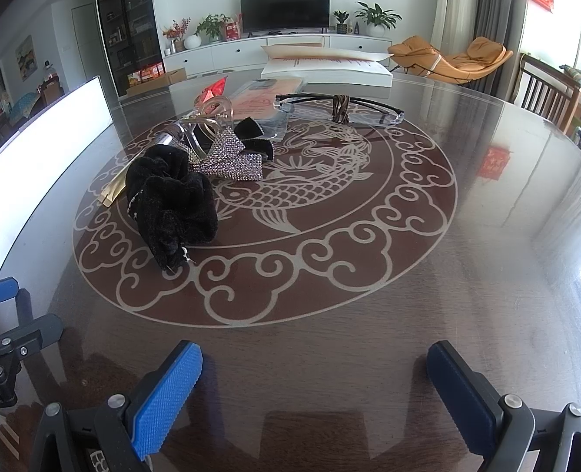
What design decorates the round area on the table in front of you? It has pale curling scrolls around a fish with scales.
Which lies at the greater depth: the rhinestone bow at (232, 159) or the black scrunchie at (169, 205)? rhinestone bow
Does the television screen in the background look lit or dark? Dark
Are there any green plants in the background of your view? Yes, there are
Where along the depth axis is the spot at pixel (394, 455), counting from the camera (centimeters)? 7.5
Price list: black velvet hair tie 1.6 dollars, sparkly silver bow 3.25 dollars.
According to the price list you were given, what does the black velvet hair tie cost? 1.6 dollars
